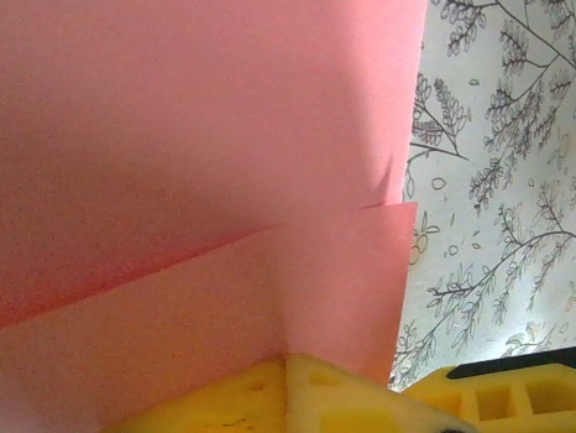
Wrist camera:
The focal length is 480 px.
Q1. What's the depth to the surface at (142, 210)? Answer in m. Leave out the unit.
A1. 0.07

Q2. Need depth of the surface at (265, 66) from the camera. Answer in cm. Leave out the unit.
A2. 7

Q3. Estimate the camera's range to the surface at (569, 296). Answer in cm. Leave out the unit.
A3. 23

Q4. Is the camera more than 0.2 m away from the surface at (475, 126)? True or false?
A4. false

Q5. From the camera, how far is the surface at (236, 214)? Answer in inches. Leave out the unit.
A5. 3

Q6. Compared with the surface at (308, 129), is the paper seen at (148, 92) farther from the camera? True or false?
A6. false

